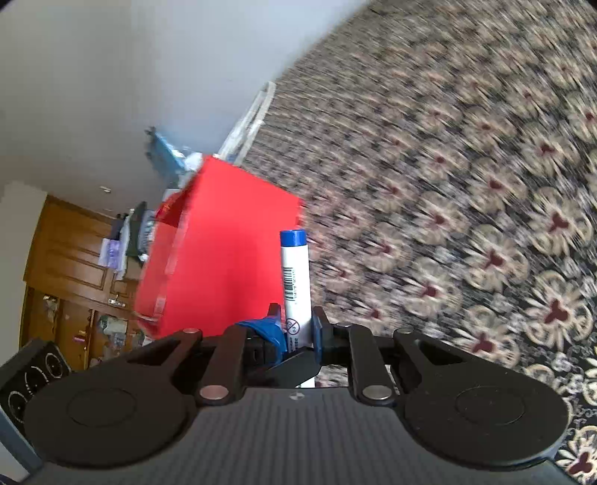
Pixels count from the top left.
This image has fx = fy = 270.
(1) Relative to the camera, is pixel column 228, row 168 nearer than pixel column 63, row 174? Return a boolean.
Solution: true
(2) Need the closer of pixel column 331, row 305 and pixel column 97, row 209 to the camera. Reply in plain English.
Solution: Pixel column 331, row 305 is closer.
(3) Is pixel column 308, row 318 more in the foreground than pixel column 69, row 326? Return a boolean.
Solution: true
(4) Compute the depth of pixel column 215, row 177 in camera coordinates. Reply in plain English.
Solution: 282mm, roughly.
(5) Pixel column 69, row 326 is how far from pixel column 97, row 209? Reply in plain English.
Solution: It comes to 1226mm.
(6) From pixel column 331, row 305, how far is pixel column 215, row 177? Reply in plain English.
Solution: Around 176mm, point to point.
